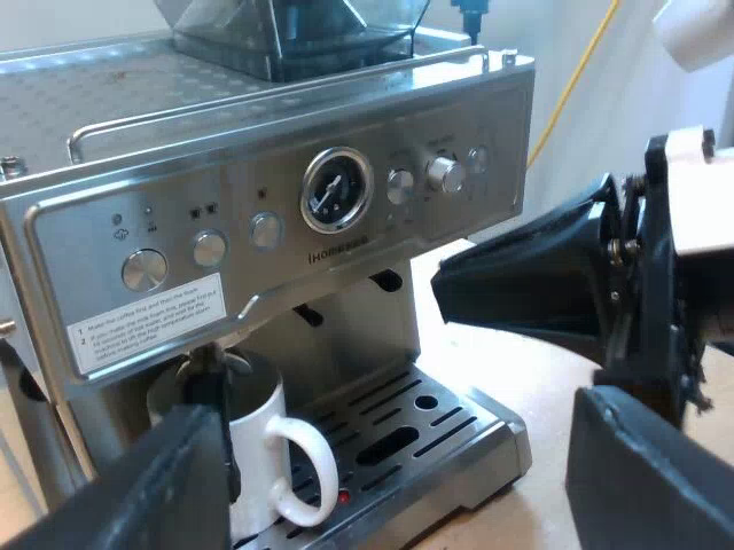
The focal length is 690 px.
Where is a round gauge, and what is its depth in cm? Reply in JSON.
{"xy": [337, 191], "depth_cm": 35.2}
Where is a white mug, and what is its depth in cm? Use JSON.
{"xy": [260, 426], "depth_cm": 40.6}
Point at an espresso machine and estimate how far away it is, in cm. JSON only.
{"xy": [231, 182], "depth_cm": 30.7}
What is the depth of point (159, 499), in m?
0.09
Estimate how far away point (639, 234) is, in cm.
22.0
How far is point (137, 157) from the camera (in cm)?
28.0
